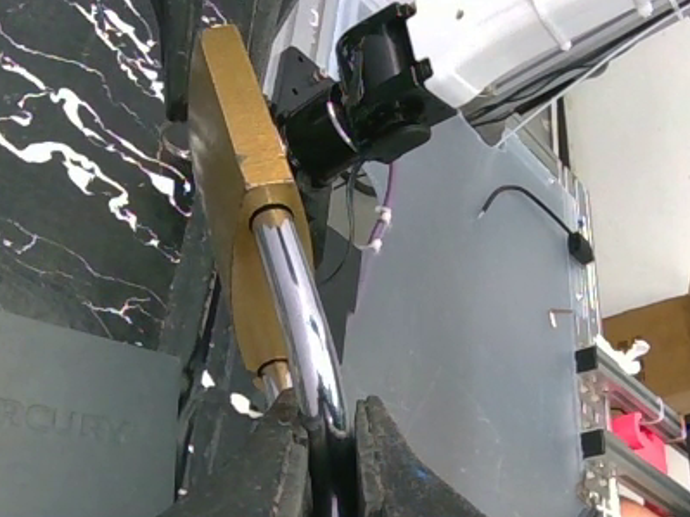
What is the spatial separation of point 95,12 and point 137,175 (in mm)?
118

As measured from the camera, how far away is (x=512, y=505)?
68.2cm

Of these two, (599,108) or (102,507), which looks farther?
(599,108)

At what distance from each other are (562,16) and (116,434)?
1.185 ft

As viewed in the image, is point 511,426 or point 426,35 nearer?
point 426,35

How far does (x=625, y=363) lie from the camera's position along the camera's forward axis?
3.071 ft

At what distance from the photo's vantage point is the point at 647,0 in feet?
1.506

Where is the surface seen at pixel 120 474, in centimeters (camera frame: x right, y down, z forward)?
(-11.5, 11.1, 37.4)

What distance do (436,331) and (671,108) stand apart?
98.53 inches

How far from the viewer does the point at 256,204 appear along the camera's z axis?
131mm

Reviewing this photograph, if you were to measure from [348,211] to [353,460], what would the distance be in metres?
0.533

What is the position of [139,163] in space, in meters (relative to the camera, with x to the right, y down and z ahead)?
(-0.134, -0.061, 0.494)

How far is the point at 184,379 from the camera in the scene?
461mm

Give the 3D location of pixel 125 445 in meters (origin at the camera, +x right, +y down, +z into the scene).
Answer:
(-0.114, 0.097, 0.383)

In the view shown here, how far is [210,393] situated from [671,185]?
2.560 m

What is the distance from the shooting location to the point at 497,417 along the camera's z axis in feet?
2.344

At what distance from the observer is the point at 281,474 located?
95 millimetres

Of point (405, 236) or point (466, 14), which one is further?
point (405, 236)

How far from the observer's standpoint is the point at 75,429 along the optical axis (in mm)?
366

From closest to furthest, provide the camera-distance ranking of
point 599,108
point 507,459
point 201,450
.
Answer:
point 201,450, point 507,459, point 599,108

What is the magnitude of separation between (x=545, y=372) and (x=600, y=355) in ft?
0.370

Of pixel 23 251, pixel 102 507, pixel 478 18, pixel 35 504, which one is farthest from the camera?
pixel 478 18

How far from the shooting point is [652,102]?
2.884m
